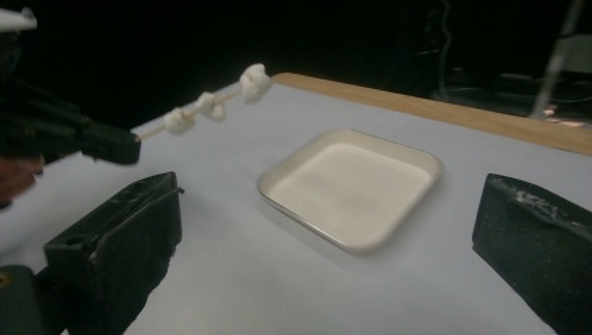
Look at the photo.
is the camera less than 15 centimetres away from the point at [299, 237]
no
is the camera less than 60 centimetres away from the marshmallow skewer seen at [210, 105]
yes
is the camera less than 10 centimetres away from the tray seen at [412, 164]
no
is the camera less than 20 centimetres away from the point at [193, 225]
no
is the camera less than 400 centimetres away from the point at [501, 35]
yes
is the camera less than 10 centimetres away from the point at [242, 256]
no
